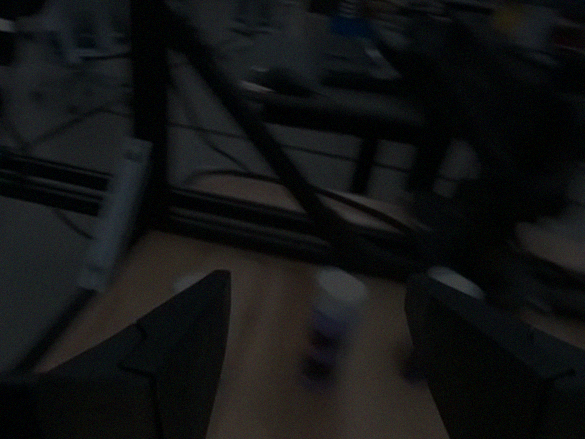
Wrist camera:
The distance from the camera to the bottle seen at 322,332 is 30.3 centimetres.
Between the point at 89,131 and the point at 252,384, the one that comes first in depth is the point at 252,384.
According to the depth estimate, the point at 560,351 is 6.8 centimetres from the camera.
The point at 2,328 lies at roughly 130.1 centimetres from the camera.
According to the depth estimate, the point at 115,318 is 37.1 centimetres from the camera.
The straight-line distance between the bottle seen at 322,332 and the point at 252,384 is 7.9 centimetres.
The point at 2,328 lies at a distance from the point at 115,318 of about 122.1 centimetres.
